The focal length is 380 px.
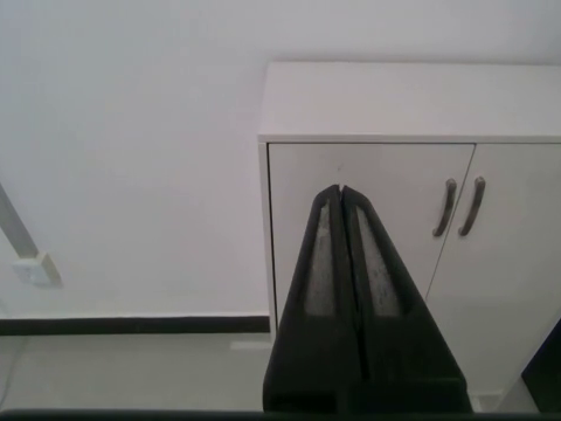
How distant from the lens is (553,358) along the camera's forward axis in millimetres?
782

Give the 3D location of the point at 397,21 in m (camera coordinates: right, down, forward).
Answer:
(0.179, -0.288, 0.576)

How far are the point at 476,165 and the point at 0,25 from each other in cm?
69.1

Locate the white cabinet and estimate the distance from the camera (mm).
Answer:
(450, 104), 457 mm

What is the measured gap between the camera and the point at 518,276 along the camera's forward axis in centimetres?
53.7

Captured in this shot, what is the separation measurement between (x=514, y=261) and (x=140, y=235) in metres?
0.706

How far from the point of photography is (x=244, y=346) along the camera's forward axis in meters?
1.007

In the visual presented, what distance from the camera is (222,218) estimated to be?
809mm

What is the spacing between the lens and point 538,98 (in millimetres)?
479

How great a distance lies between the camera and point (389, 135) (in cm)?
39.9

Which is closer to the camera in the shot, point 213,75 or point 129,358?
point 213,75

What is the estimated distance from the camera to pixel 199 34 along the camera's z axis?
59.5cm

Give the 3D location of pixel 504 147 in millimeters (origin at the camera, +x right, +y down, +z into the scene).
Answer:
(248, -69, 409)

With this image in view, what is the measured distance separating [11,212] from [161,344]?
467 mm

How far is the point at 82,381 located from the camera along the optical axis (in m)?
0.961

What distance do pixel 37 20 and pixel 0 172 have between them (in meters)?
0.309

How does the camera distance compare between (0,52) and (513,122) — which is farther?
(0,52)

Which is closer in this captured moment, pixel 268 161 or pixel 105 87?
pixel 268 161
